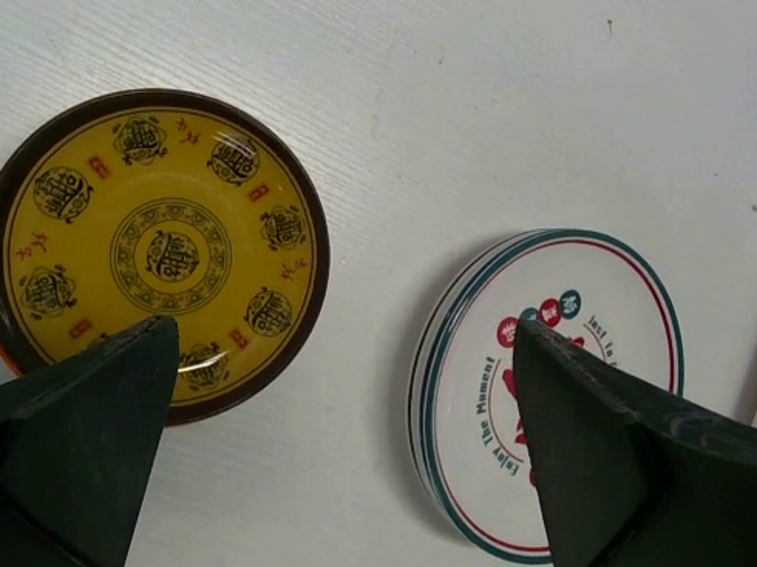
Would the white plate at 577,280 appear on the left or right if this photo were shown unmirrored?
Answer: Right
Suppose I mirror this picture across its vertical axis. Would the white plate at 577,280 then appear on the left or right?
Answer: Left
